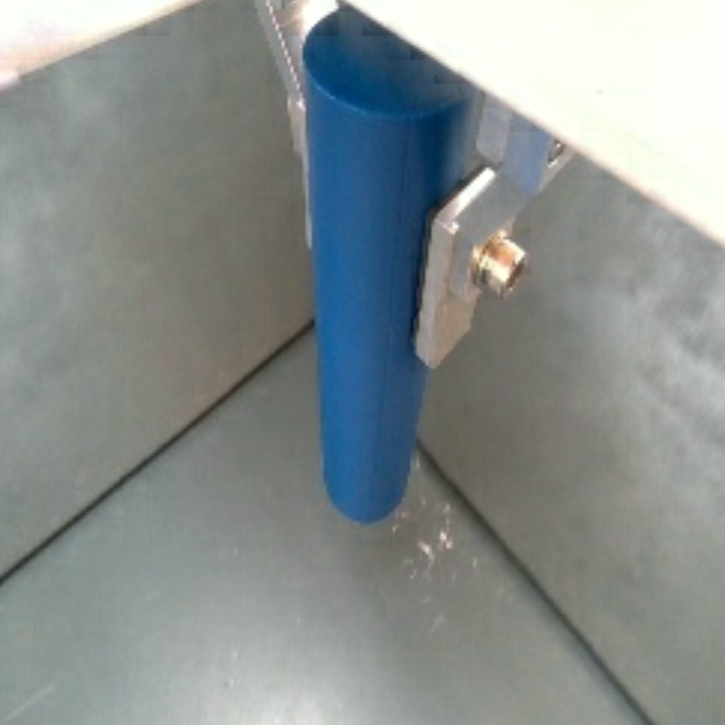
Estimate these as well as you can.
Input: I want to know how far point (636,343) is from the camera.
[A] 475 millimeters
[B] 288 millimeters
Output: B
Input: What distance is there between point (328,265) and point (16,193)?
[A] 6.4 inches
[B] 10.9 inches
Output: B
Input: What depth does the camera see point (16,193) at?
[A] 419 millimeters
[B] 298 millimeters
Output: B
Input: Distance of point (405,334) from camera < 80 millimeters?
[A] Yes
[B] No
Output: B
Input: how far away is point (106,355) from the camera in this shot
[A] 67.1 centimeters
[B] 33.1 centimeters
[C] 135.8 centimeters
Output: B
